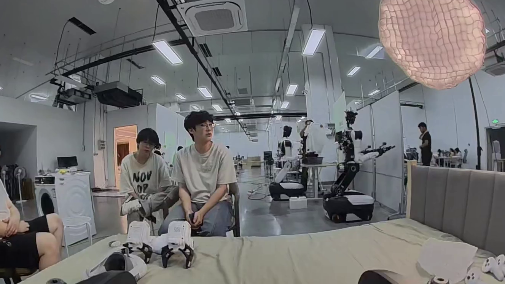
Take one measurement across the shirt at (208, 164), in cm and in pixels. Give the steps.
True size ≈ 47.7 cm
Opposite edges: (180, 185), (228, 151)
Size in pixels = √((228 − 180)² + (185 − 151)²) = 59 px
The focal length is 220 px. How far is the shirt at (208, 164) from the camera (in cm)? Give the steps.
Distance from the camera = focal length × true size ÷ size in pixels = 220 × 47.7 ÷ 59 = 177.9 cm
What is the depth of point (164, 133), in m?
7.12
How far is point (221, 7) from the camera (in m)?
2.70
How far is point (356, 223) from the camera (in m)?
2.58
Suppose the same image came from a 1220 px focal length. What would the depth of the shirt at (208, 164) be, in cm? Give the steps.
Distance from the camera = focal length × true size ÷ size in pixels = 1220 × 47.7 ÷ 59 = 986.3 cm
